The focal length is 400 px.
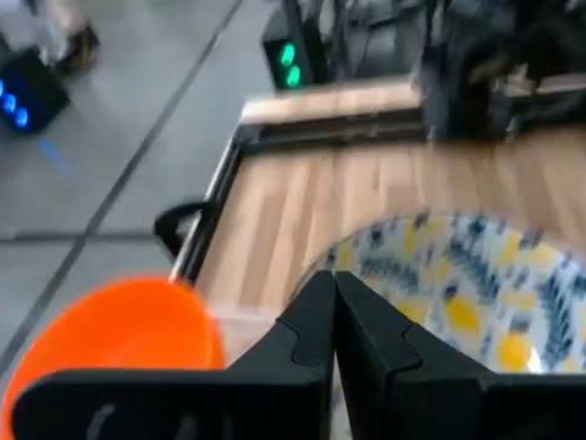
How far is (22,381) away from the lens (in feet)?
0.741

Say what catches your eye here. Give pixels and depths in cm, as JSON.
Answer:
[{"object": "patterned bowl", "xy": [484, 275], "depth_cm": 18.7}]

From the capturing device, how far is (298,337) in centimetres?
6.8

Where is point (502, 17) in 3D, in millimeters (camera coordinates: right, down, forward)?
(194, -187, 359)

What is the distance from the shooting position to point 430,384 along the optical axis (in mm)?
49

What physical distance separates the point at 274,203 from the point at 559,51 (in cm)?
37.6

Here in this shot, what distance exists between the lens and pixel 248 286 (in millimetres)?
487

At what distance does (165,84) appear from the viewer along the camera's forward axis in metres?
3.113

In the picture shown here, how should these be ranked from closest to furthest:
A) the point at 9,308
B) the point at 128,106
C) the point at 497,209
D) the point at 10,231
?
the point at 497,209 → the point at 9,308 → the point at 10,231 → the point at 128,106

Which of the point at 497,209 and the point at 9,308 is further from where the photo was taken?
the point at 9,308

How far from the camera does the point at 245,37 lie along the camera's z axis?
3324 millimetres

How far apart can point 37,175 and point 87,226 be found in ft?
2.788

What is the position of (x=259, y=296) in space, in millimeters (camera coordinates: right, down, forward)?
(-40, 92, 475)

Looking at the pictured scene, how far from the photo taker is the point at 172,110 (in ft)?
9.168

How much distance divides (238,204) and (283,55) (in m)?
1.718

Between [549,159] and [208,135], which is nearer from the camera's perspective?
[549,159]

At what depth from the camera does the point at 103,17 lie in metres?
4.556

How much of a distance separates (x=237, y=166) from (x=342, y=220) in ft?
0.744
